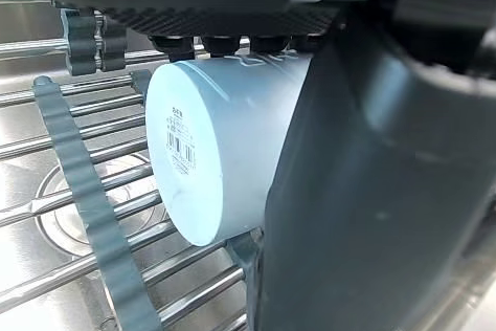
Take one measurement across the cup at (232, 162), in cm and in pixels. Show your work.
True size ~ 5.2 cm
Opposite edges: (225, 57), (238, 233)
Apparent size = sqrt((238 - 225)**2 + (233 - 57)**2) = 176 px
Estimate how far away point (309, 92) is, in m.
0.061
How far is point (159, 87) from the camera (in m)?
0.102
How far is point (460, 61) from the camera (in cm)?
4.6
